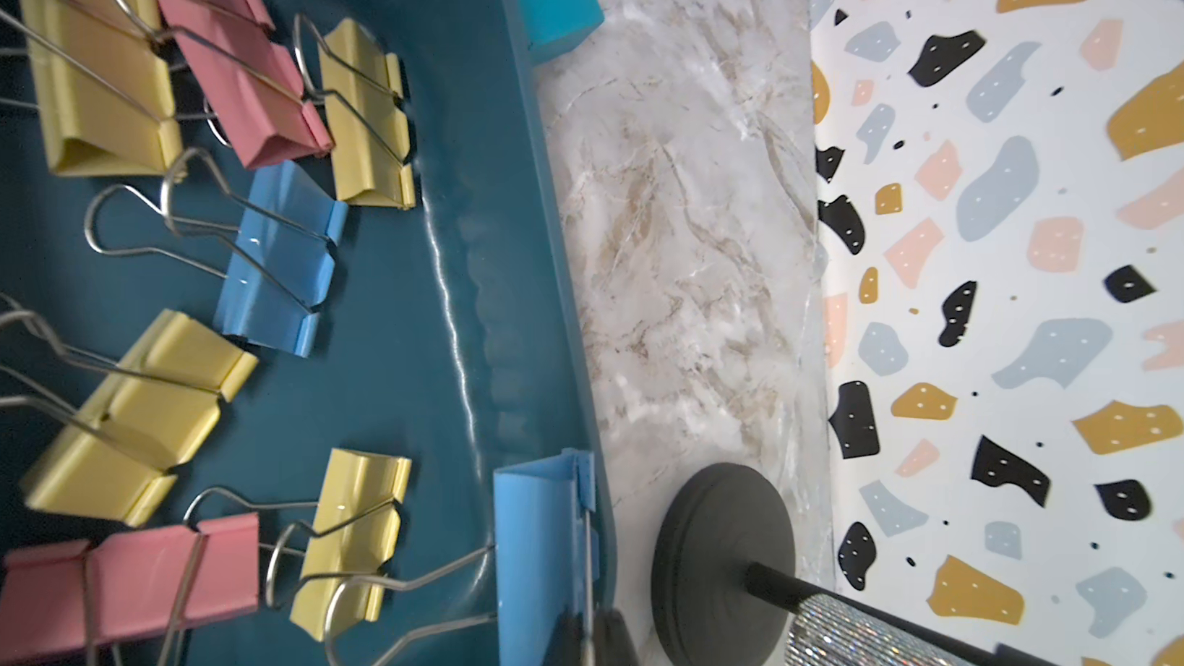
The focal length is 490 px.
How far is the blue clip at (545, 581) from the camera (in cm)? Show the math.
True size: about 2.1 cm
Edge pixels: (496, 584), (594, 580)
Apparent size = sqrt((594 - 496)^2 + (584 - 580)^2) = 98 px
Distance from the camera = focal length * true size / apparent size = 490 * 2.1 / 98 = 10.5 cm
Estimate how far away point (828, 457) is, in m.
0.370
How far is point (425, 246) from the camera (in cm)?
18.9
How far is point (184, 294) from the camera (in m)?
0.145
